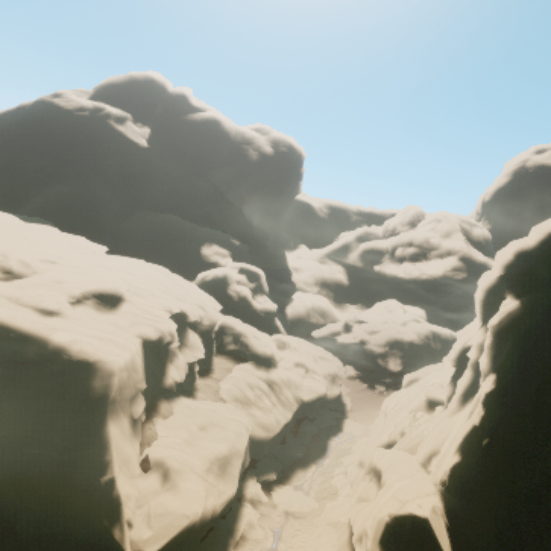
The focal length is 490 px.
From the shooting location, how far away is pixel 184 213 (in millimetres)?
68958

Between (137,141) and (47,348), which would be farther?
(137,141)

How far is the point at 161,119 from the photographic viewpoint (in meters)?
73.6

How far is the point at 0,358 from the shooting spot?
78.8 ft

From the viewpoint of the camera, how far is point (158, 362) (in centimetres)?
3037

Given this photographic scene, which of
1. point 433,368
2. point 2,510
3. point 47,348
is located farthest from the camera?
point 433,368

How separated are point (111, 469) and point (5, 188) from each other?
148ft

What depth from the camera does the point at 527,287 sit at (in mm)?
20763

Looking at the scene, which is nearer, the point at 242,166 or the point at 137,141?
the point at 137,141

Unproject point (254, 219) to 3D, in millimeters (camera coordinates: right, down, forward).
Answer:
(-2855, -8941, 75511)

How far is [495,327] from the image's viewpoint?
19.8 m

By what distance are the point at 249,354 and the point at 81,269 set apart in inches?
554

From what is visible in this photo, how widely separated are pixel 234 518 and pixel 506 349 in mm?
16338

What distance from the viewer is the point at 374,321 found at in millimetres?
60823

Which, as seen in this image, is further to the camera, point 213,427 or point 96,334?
point 213,427

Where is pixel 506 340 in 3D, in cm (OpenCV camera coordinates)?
(989, 278, 1992)

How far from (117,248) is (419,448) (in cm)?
4088

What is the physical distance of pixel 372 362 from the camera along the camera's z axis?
2144 inches

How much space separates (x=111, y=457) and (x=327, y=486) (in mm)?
15239

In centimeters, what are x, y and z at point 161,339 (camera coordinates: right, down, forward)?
(-623, 343, 2996)

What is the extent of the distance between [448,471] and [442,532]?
2.16m

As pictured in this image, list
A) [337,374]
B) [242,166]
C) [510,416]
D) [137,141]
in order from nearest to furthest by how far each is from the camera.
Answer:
[510,416]
[337,374]
[137,141]
[242,166]

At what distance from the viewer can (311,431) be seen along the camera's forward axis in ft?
127
